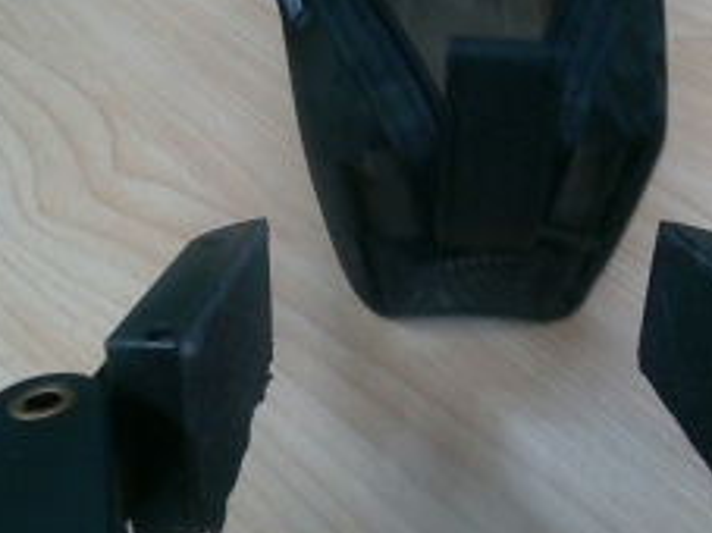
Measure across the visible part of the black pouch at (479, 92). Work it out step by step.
Actual size ≈ 7.1 cm
Edge pixels: (293, 92), (663, 92)
Size in pixels = 663 − 293 = 370 px
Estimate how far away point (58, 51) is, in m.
0.254
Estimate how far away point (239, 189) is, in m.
0.204
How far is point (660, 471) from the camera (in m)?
0.145
